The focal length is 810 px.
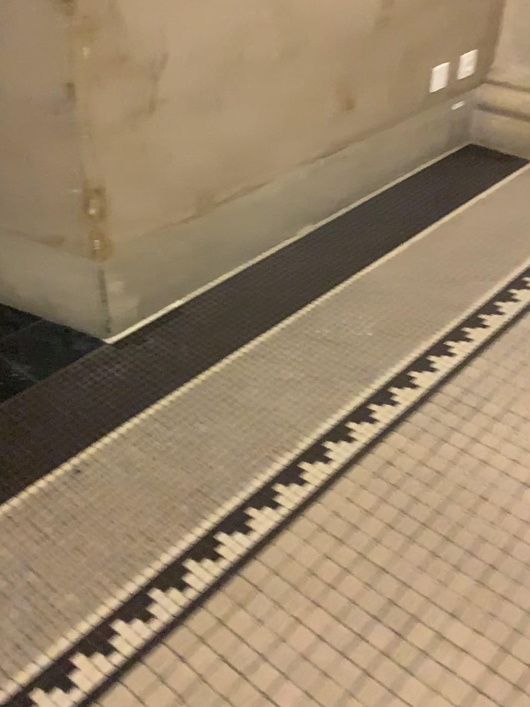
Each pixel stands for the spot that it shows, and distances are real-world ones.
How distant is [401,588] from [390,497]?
205 mm

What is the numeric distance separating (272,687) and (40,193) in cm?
114

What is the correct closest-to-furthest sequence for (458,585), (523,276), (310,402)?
(458,585) < (310,402) < (523,276)

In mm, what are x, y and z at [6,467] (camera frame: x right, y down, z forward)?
(-505, 221, 1572)

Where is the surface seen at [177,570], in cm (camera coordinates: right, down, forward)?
(-15, 37, 140)

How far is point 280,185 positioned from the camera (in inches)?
88.4

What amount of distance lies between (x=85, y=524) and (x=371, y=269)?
1.10m

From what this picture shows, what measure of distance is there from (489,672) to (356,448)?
19.8 inches

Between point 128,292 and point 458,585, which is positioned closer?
point 458,585

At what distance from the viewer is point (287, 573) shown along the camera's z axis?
55.3 inches

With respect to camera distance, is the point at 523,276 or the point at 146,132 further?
the point at 523,276

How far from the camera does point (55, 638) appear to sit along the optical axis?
4.21ft

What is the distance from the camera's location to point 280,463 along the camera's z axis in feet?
5.29

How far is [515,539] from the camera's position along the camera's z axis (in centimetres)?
148

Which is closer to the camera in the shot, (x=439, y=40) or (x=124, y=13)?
(x=124, y=13)

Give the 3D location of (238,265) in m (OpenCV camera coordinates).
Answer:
(-0.07, -0.24, 2.23)

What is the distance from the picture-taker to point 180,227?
6.51ft

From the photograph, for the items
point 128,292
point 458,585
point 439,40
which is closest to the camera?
point 458,585

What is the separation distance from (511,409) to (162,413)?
75 centimetres

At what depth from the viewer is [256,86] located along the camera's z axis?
1984 mm

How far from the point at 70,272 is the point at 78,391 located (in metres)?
0.29

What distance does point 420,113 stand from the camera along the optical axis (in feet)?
8.81

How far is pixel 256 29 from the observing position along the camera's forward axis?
1905 mm
